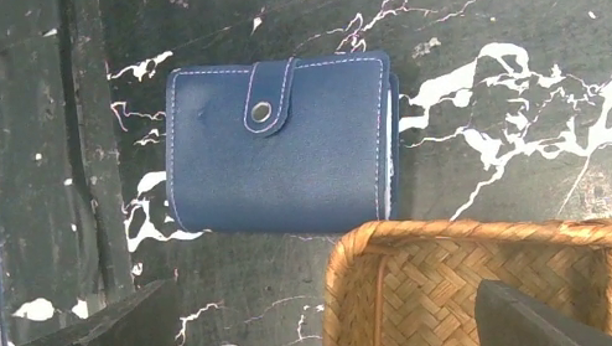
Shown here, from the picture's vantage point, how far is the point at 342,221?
0.22 metres

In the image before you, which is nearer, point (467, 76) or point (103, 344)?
point (103, 344)

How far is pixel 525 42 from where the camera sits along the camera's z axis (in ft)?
0.74

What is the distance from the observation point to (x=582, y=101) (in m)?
0.21

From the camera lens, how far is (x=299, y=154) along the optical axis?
0.23 metres

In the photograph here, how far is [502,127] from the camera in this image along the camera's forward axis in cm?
22.3

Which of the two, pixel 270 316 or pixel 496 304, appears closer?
pixel 496 304

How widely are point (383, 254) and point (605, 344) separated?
13.5 cm

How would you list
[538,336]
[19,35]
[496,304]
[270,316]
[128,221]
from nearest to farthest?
[538,336]
[496,304]
[270,316]
[128,221]
[19,35]

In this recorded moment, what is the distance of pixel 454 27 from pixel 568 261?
0.363 feet

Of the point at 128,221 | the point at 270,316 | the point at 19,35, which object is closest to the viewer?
the point at 270,316

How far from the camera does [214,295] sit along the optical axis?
0.27m

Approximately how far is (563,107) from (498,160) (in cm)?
3.3

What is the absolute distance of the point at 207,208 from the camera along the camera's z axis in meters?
0.25

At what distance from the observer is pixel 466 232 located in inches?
6.28

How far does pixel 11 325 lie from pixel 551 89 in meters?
0.32

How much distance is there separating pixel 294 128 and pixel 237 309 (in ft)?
0.31

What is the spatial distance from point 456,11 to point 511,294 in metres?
0.15

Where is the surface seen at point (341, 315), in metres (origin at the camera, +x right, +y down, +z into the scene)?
(0.012, 0.048, 0.177)

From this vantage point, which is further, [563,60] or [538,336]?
[563,60]

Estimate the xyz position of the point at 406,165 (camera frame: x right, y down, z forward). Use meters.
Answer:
(0.045, -0.003, 0.237)

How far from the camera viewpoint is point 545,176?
0.698 feet

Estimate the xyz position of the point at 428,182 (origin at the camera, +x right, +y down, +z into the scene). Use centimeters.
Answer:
(5.3, 0.4, 23.2)
